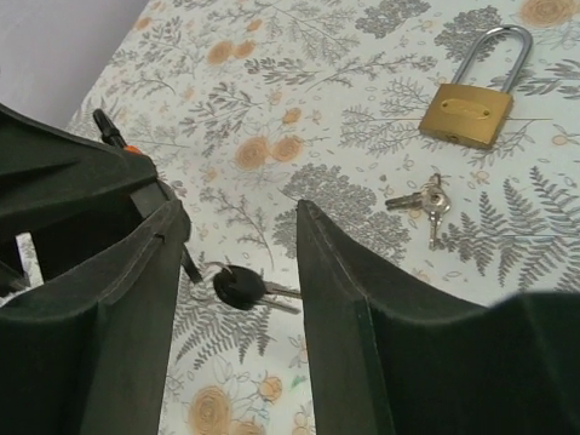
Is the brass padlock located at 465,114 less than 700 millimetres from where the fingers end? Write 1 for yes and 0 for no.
1
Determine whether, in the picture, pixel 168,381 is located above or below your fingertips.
below
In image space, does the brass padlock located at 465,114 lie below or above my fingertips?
above
